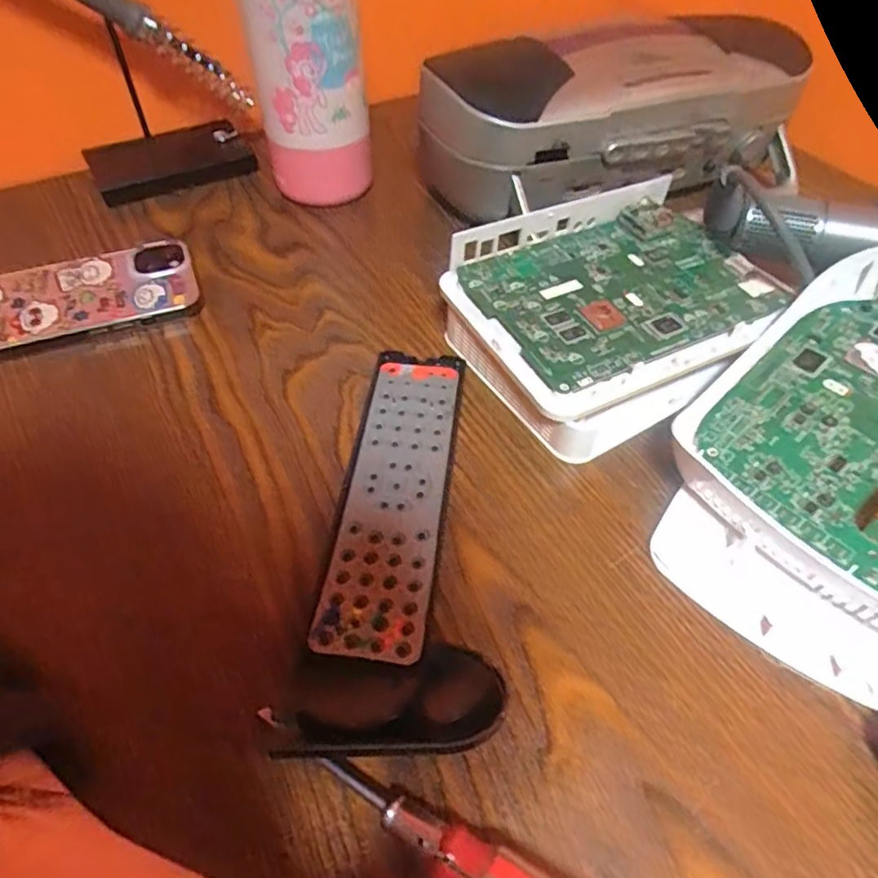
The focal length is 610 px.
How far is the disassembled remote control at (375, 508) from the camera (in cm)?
28.3
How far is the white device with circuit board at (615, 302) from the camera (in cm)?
33.0
